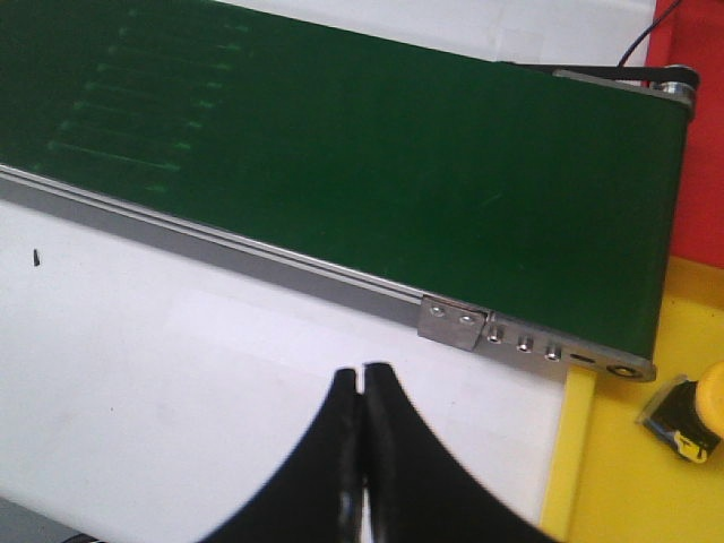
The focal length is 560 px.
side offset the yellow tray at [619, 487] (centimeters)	13.6 to the right
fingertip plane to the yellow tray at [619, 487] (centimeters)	14.3
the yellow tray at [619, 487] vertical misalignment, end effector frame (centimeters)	15.1 down
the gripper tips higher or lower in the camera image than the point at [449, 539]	higher
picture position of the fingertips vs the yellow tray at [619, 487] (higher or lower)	higher
